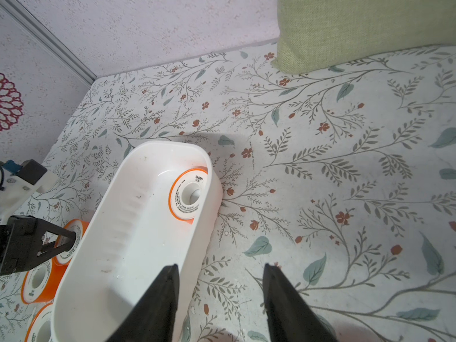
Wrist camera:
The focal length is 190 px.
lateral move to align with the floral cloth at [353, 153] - right: 16.0 cm
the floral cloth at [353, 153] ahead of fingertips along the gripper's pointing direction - 15.5 cm
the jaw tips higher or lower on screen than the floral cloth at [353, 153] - lower
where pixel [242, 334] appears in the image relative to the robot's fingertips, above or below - below
